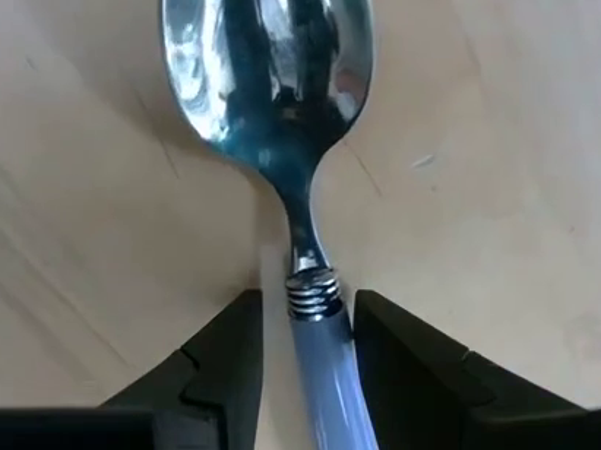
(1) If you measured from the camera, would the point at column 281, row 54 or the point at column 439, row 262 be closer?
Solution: The point at column 281, row 54.
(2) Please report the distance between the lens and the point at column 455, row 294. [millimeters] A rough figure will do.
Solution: Approximately 119 millimetres.
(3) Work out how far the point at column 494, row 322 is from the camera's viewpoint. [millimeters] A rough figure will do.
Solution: Approximately 125 millimetres.
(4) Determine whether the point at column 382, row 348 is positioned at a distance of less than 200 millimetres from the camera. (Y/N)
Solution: Y.
